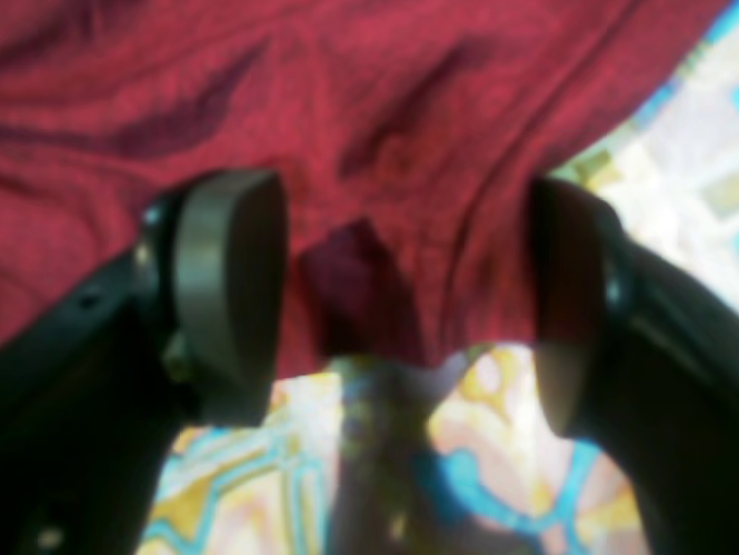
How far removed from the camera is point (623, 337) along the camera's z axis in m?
0.08

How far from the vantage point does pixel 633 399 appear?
0.261 feet

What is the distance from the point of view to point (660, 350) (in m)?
0.07

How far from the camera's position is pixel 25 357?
0.07 meters

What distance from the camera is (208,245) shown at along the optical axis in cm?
8.1

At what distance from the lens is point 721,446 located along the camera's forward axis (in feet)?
0.21

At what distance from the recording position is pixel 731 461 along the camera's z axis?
6.4cm

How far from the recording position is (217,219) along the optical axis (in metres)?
0.08
